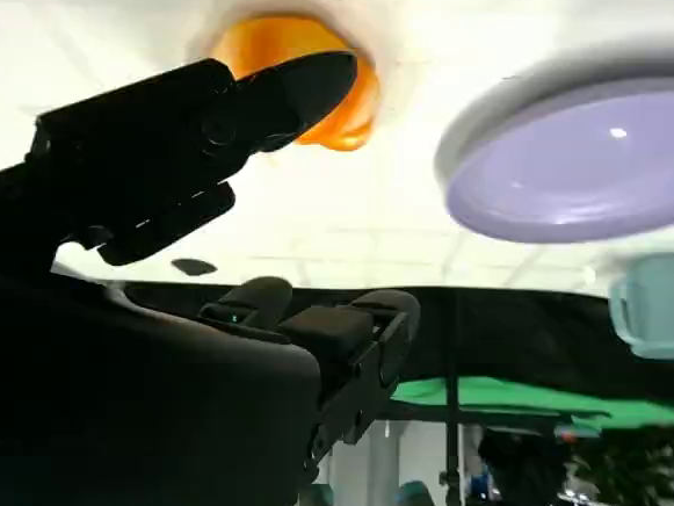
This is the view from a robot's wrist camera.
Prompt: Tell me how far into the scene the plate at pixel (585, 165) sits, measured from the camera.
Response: 325 mm.

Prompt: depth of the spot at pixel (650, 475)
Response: 3364 mm.

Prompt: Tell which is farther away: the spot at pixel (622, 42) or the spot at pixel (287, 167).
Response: The spot at pixel (287, 167).

